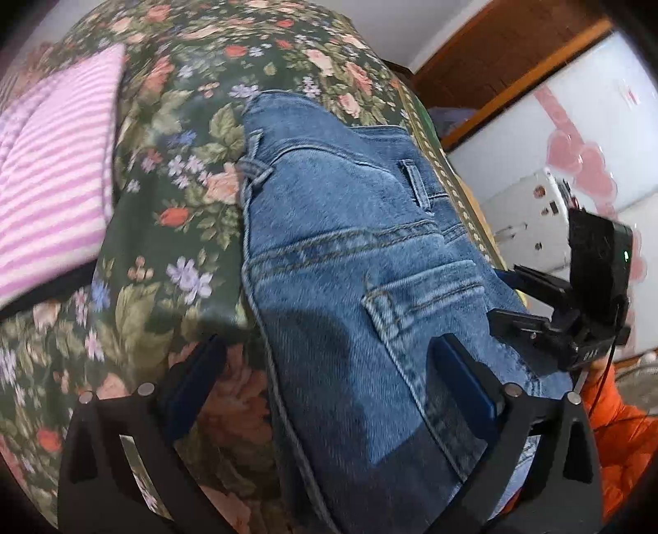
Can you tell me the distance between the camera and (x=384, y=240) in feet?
0.357

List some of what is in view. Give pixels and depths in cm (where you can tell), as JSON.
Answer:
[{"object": "orange sleeve", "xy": [621, 427]}, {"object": "white cabinet", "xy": [555, 123]}, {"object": "dark green floral bedspread", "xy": [173, 164], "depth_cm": 15.4}]

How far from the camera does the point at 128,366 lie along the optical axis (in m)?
0.089

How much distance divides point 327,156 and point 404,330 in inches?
3.56

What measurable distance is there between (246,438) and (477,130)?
4.809 feet

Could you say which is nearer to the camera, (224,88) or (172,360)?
(172,360)

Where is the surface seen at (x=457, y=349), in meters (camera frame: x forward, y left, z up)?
(0.087, -0.050, -0.033)

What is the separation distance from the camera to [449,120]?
132.3cm

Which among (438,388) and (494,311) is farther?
(494,311)

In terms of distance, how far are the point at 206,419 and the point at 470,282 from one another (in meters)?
0.147

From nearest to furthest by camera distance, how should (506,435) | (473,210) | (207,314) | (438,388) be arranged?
(506,435), (438,388), (207,314), (473,210)

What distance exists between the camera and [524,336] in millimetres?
127

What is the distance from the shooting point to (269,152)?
0.119 meters

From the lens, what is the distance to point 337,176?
0.117 metres

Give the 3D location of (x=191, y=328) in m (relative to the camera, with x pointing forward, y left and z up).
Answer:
(0.105, 0.066, -0.030)

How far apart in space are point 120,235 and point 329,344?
0.131 meters

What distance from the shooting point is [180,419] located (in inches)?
2.34

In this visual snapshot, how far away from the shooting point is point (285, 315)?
9.7 cm
